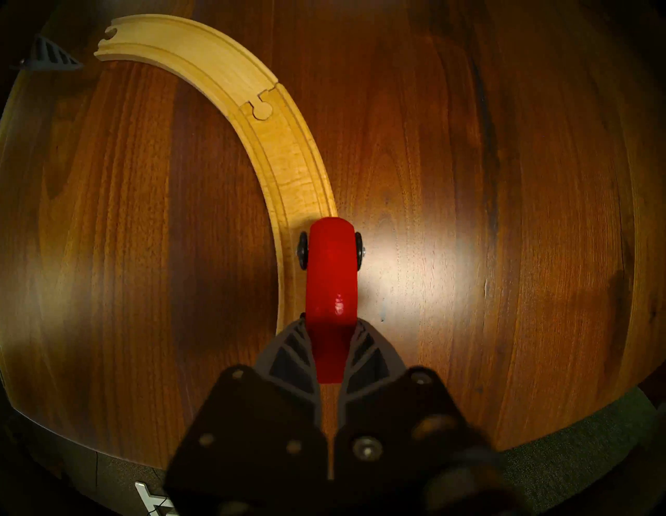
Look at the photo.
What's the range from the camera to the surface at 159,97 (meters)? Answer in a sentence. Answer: The distance from the camera to the surface at 159,97 is 0.153 m.
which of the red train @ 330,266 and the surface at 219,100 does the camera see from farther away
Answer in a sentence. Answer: Of the pair the red train @ 330,266 and the surface at 219,100, the one farther out is the surface at 219,100.
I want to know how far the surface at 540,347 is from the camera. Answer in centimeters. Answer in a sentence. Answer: In this image, the depth of the surface at 540,347 is roughly 17.5 cm.
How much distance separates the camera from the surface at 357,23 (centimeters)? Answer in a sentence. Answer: The range from the camera to the surface at 357,23 is 15.9 cm.
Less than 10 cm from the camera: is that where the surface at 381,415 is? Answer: Yes.
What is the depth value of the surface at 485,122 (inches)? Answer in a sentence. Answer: The distance from the camera to the surface at 485,122 is 6.5 in.
